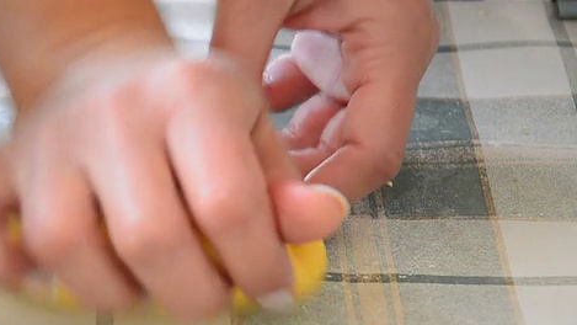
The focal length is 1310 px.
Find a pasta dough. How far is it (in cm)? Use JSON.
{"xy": [242, 304], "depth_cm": 46.2}
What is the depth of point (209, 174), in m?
0.395
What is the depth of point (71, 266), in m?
0.408
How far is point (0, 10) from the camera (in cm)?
45.5
